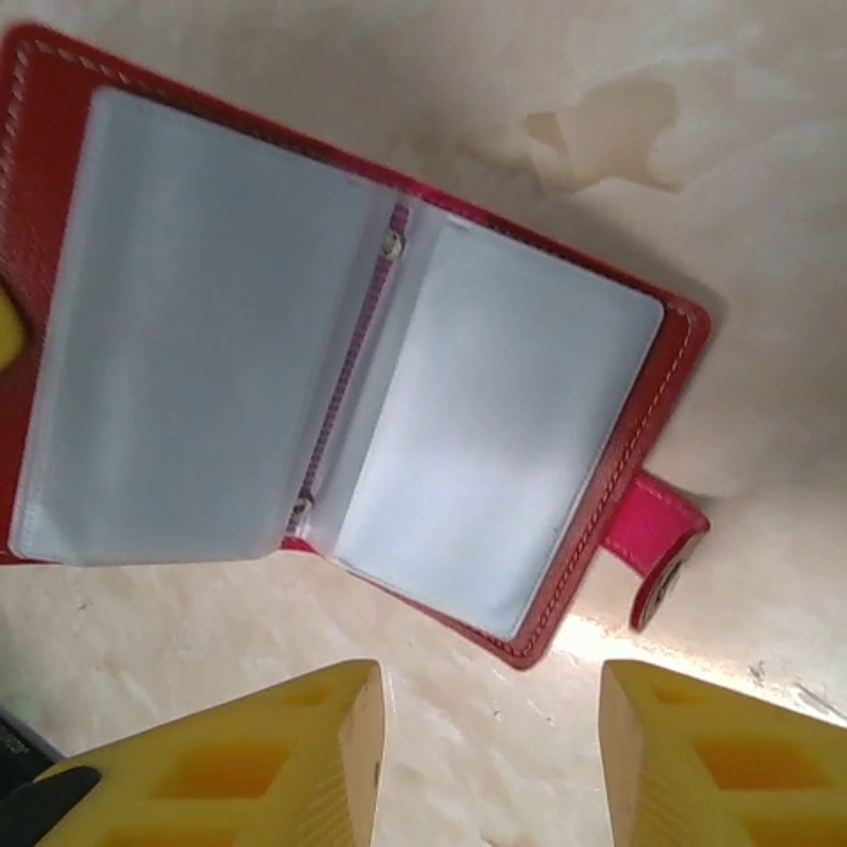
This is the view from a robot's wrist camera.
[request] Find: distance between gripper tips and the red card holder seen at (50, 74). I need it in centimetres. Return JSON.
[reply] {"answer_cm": 12}
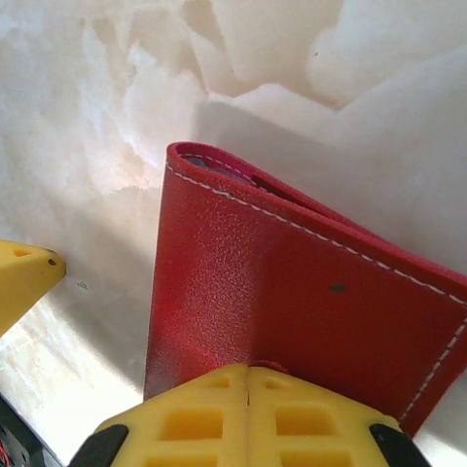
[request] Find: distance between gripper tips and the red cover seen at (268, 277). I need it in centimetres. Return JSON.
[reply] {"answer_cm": 3}
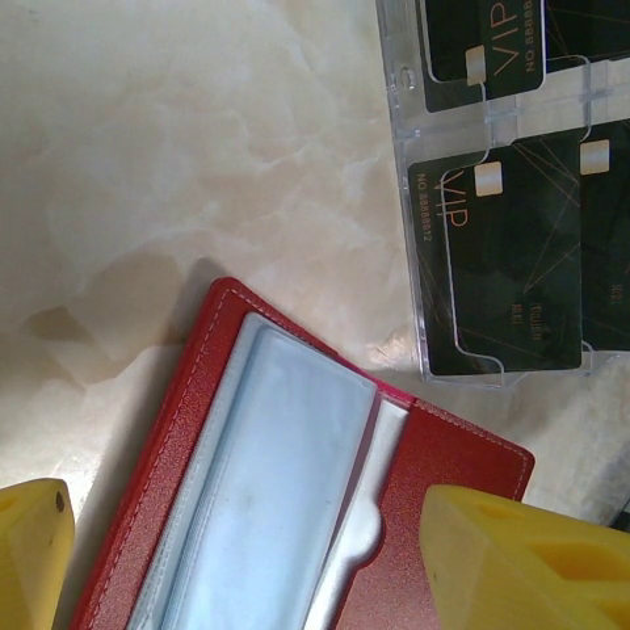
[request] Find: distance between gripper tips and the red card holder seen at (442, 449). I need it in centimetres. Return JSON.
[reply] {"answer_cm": 12}
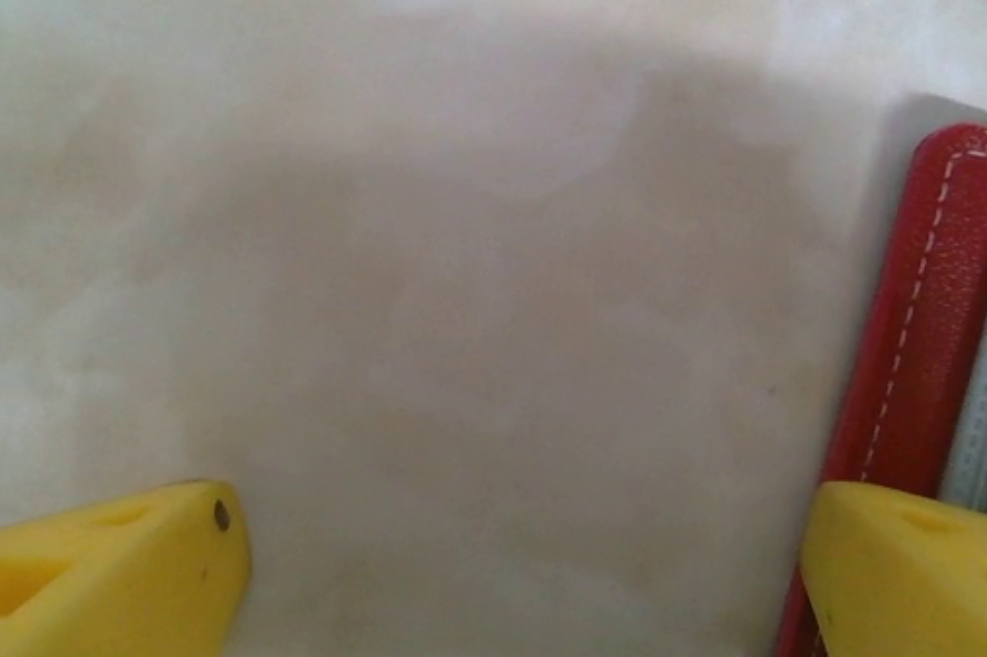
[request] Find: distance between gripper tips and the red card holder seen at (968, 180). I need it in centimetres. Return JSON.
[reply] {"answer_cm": 7}
